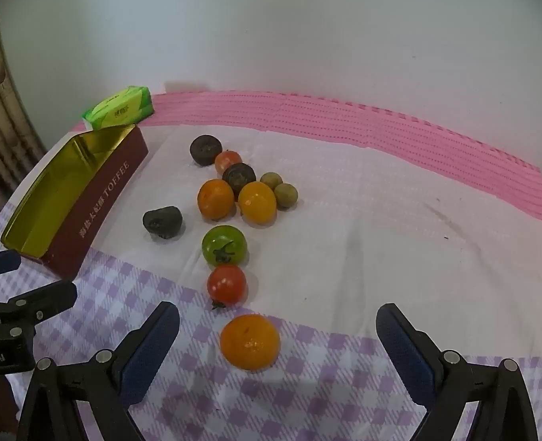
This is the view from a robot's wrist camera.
<question>Which object has the greater depth, pixel <200, 394> or pixel <393, 279>?
A) pixel <200, 394> B) pixel <393, 279></question>
<answer>B</answer>
<question>In this picture, how far from the camera is pixel <468, 102>?
A) 20.8 inches B) 12.0 inches C) 6.9 inches</question>
<answer>B</answer>
<question>Am I right that pixel <369, 343> is closer to the camera than pixel <299, 25>, or not?
A) No B) Yes</question>
<answer>B</answer>
<question>Looking at this photo, would you say pixel <187, 250> is nearer to the camera than pixel <224, 54>?
A) No B) Yes</question>
<answer>B</answer>
<question>What's the 3D distance pixel <200, 394> to pixel <468, 102>?
A) 42.8 inches B) 22.4 inches C) 6.1 inches D) 11.7 inches</question>
<answer>B</answer>
<question>What distance separates pixel <299, 25> from pixel <393, 279>?
A) 16.3 inches B) 68.2 inches C) 33.4 inches</question>
<answer>A</answer>
